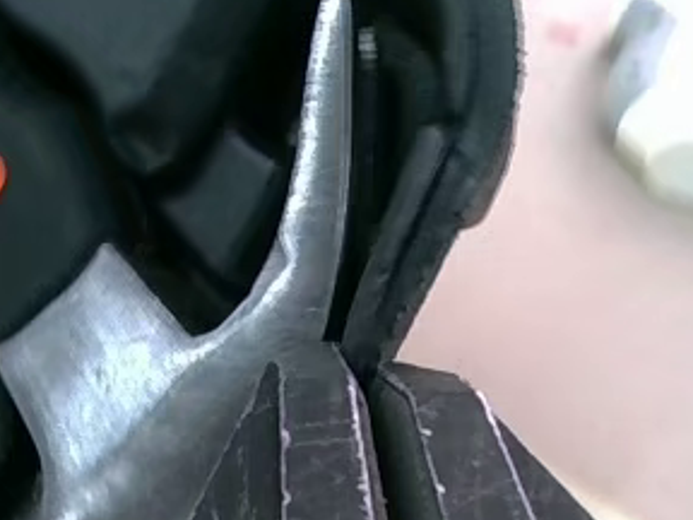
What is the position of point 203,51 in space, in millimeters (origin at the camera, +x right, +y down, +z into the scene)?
(-13, -19, 87)

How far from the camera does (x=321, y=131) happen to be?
86mm

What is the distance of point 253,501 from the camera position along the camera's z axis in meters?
0.06

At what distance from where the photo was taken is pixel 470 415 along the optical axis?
7.3cm

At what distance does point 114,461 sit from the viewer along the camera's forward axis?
3.54 inches

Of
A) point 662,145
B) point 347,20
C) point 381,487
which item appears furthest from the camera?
point 662,145

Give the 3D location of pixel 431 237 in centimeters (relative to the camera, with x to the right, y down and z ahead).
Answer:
(0.8, -0.2, 8.8)

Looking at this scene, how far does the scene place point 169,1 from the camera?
8.6 centimetres

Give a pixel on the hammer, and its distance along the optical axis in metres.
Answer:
[133,405], 0.090 metres

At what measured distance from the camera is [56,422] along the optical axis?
0.300 ft

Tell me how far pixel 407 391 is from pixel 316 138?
24 mm

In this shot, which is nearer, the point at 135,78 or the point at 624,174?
the point at 135,78

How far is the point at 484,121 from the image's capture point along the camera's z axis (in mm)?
84

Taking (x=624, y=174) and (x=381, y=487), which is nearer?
(x=381, y=487)

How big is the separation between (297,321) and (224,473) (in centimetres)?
2.5

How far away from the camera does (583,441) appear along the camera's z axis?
243 mm

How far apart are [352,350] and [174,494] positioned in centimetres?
2.2

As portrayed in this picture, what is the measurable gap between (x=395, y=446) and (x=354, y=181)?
0.03 metres
